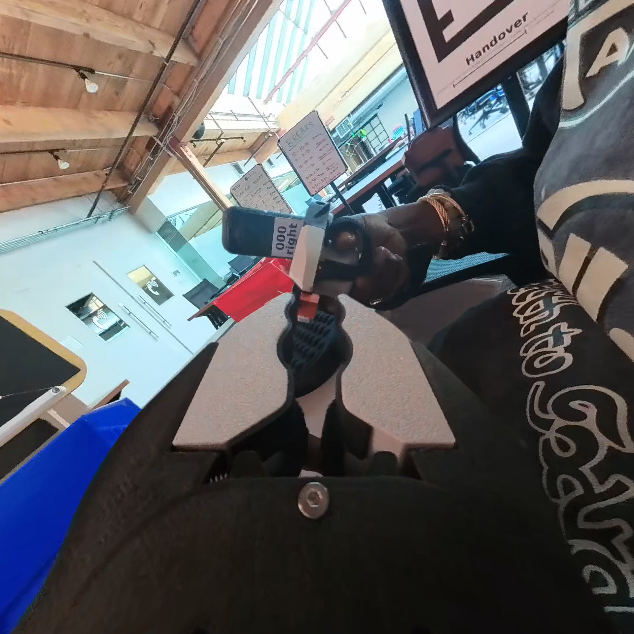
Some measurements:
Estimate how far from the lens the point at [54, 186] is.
393.2 cm

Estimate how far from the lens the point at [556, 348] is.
13.3 cm

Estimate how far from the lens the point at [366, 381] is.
7.9 cm

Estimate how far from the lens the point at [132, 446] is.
6.2 cm

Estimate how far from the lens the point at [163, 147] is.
432.0 cm

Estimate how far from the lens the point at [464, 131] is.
394.8 cm

